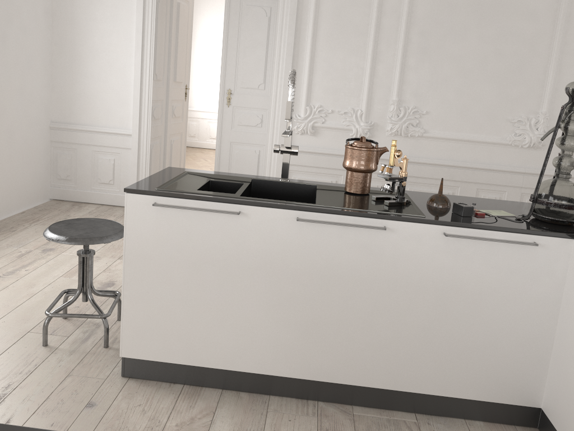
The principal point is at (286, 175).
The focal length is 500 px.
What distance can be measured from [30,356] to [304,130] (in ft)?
10.6

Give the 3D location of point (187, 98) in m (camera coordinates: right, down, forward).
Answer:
(-1.24, -0.96, 6.16)

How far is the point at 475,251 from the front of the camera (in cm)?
206

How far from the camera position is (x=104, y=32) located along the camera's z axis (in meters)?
4.94

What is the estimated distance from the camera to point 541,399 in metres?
2.15

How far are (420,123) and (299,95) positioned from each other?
121 cm

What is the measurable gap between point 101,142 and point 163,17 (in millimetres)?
1467

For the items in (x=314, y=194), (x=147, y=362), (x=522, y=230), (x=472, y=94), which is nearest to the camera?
(x=522, y=230)

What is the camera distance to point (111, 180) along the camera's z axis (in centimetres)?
517

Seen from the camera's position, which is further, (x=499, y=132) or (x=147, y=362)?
(x=499, y=132)

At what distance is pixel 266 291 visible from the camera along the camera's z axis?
7.06 feet

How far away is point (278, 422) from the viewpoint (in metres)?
2.06

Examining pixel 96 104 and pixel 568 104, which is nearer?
pixel 568 104

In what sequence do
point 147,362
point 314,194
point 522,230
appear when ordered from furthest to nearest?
point 314,194 > point 147,362 > point 522,230

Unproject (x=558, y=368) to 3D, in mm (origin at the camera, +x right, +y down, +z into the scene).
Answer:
(1121, 795, 2049)

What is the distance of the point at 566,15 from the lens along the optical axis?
4606 millimetres

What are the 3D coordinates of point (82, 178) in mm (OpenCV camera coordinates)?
(-2146, 31, 5191)

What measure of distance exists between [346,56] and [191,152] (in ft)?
17.9

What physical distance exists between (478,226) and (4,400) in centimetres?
208

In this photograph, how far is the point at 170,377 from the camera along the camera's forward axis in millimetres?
2260

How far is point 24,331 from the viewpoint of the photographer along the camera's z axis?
2.59 meters

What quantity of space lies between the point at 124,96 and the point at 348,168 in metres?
3.33
